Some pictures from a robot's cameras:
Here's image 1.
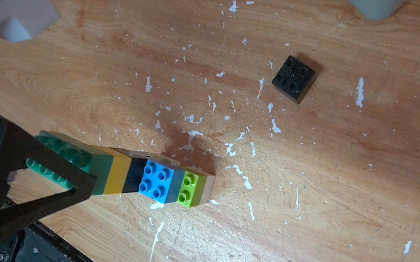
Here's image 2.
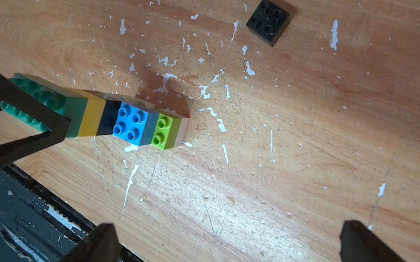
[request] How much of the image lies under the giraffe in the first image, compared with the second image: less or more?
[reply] less
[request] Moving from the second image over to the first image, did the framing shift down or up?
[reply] up
